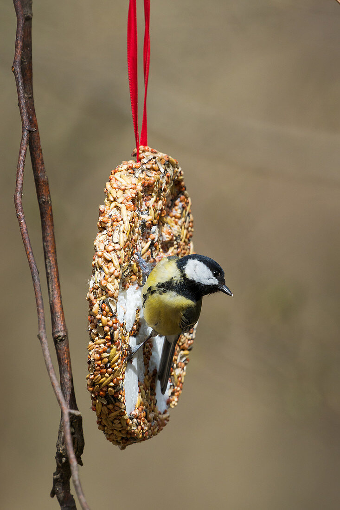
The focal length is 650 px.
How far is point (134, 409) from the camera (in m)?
0.348
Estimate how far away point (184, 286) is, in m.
0.377
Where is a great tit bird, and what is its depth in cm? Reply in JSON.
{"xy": [177, 300], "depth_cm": 37.0}
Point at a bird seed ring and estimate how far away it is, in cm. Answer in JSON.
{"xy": [117, 296], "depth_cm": 32.6}
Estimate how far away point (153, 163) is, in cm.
36.4
